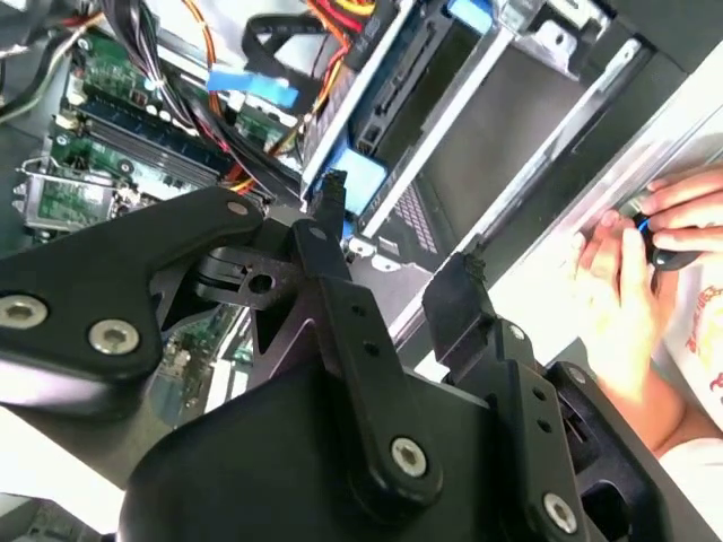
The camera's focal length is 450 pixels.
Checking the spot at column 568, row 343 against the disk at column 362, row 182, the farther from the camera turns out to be the spot at column 568, row 343.
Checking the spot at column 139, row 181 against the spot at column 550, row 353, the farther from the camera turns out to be the spot at column 550, row 353.
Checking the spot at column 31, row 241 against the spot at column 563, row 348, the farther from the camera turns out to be the spot at column 563, row 348.
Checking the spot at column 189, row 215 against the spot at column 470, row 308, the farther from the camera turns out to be the spot at column 470, row 308.
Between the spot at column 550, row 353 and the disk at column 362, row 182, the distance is 0.41 m.
